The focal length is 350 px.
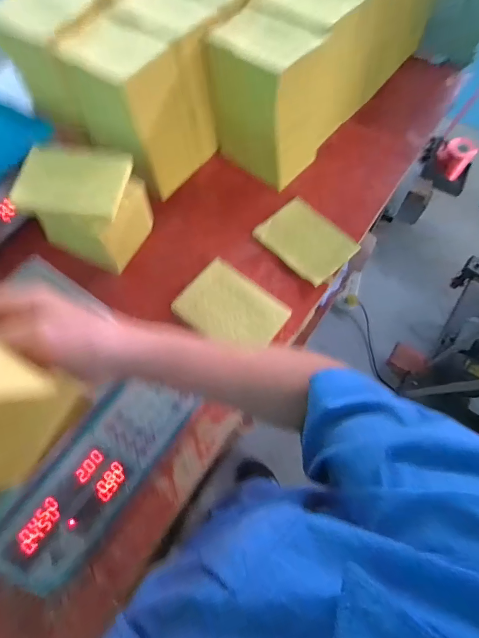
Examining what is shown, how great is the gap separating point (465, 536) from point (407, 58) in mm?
996

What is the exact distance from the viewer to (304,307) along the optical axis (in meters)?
0.585

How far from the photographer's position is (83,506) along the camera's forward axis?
43.4 centimetres

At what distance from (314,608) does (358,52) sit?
32.50 inches

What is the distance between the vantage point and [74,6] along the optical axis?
553 millimetres

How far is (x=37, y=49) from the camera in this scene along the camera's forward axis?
521 mm

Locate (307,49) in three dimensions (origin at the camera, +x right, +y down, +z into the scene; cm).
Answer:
(10.1, -40.4, 51.2)

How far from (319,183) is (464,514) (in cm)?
66.2

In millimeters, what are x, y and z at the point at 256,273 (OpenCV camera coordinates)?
(30, -80, 611)

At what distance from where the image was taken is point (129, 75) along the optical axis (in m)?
0.497

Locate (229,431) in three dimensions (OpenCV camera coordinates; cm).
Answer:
(-1.5, 16.8, 52.6)

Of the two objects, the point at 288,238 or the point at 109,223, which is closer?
the point at 109,223

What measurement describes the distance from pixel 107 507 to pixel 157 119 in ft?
1.887

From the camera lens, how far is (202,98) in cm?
61.6

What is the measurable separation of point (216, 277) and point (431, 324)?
51.23 inches

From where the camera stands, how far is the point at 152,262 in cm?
62.5

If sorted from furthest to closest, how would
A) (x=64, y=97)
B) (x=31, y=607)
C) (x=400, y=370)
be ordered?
(x=400, y=370), (x=64, y=97), (x=31, y=607)

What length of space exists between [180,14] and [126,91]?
16.4 cm

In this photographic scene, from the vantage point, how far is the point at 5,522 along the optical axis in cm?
39.3

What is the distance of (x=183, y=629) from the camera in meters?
0.240

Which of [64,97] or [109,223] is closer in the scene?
[109,223]

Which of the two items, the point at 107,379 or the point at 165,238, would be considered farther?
the point at 165,238

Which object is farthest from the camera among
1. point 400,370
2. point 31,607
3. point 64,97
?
point 400,370
